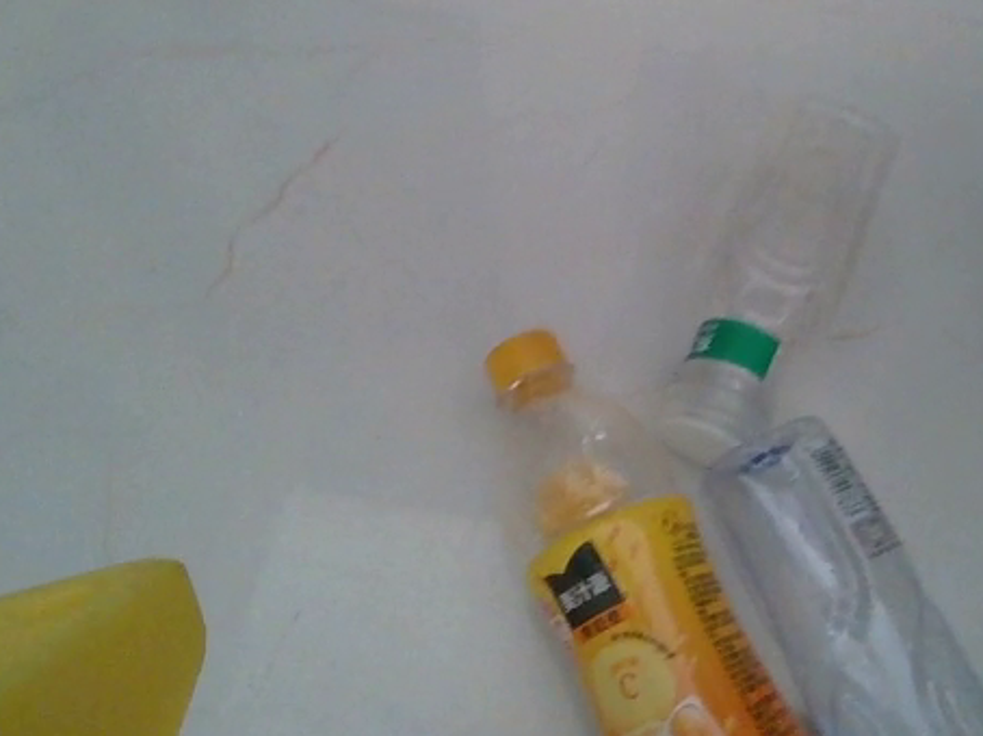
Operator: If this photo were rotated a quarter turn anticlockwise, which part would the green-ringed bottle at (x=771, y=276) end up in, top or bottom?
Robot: top
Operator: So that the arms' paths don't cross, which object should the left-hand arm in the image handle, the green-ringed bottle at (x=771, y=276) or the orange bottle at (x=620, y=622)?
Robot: the orange bottle
